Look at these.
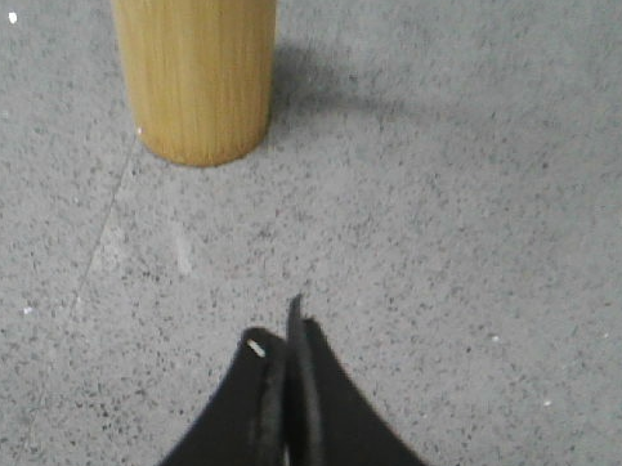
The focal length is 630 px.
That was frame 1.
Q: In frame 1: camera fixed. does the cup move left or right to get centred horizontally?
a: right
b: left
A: a: right
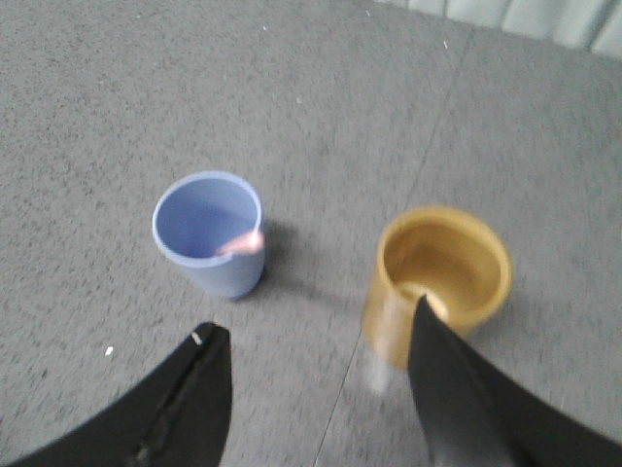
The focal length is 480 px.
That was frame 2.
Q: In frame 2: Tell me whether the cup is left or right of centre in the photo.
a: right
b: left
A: a: right
